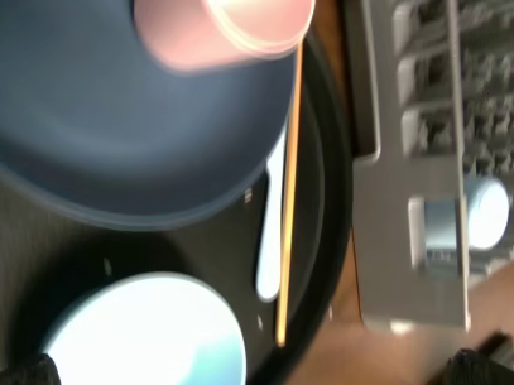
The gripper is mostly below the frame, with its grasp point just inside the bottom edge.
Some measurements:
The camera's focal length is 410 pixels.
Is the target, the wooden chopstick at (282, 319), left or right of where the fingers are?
Right.
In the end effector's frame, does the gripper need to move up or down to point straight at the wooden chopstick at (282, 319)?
Down.
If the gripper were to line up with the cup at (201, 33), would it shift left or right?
Left.
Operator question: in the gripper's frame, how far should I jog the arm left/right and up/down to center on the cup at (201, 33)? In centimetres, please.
2.4 centimetres left / 7.0 centimetres up.
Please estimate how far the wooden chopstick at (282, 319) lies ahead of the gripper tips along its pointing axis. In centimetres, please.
Approximately 18.7 centimetres.
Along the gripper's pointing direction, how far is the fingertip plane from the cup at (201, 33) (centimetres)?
Approximately 14.6 centimetres.
